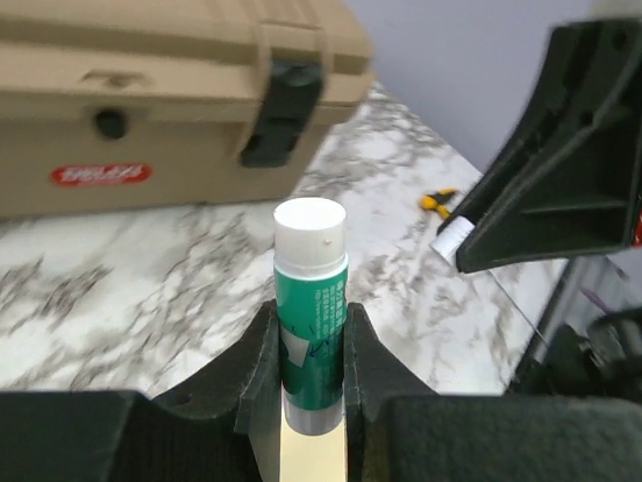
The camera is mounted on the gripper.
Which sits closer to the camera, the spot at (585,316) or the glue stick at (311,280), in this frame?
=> I'd say the glue stick at (311,280).
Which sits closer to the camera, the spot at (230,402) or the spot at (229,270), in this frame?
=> I'd say the spot at (230,402).
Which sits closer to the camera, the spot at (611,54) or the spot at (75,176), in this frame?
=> I'd say the spot at (611,54).
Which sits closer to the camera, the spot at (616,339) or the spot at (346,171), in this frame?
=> I'd say the spot at (616,339).
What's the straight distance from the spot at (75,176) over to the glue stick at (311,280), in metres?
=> About 0.348 metres, straight-line.
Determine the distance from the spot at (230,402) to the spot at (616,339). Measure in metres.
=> Approximately 0.499 metres.
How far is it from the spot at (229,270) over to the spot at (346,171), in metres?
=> approx 0.237 metres
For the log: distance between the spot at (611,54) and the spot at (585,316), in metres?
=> That's roughly 0.566 metres.
